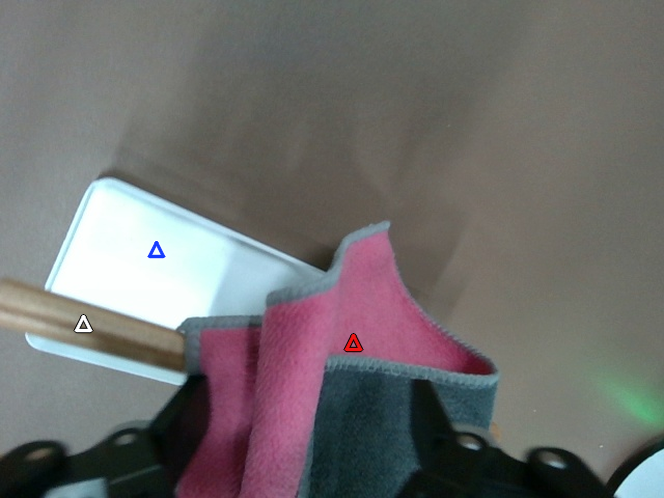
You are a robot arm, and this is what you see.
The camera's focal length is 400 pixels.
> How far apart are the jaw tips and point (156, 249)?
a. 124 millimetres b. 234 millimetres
a. 124 millimetres
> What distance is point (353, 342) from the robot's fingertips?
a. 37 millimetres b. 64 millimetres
a. 37 millimetres
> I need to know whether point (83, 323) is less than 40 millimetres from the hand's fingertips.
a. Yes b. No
b. No
